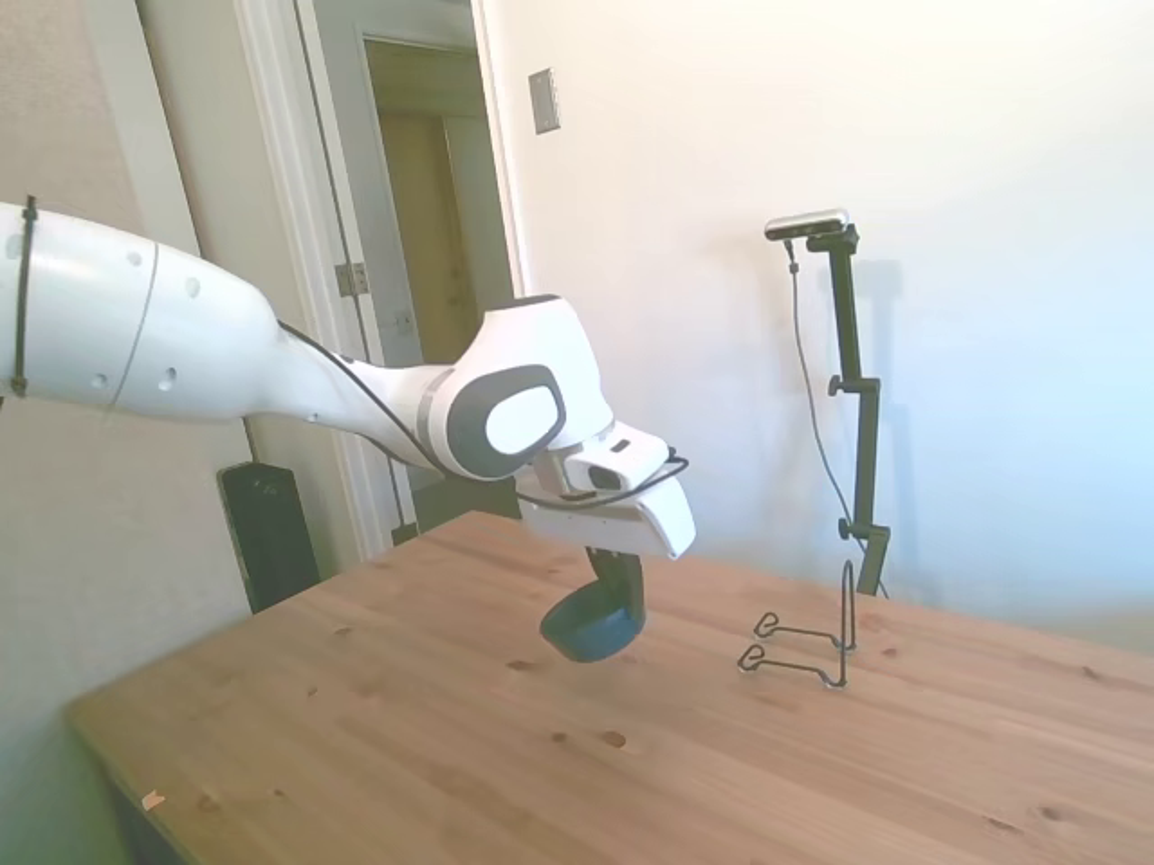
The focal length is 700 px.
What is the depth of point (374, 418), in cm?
62.5
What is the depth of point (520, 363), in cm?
58.5
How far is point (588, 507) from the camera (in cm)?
67.9
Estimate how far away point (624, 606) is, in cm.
72.5
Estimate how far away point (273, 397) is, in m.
0.53
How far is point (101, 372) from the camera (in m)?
0.40
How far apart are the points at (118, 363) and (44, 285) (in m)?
0.05
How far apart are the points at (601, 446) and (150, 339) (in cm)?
36.0
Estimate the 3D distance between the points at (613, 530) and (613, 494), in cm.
5.4
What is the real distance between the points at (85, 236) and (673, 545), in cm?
47.5
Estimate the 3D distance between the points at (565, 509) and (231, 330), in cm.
36.6
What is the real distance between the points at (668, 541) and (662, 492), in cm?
4.3
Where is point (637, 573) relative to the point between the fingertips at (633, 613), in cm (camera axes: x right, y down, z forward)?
0.2, -4.7, -2.4
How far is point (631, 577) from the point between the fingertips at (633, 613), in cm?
5.4
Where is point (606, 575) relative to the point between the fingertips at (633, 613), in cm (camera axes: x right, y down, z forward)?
-2.9, -4.4, -2.1
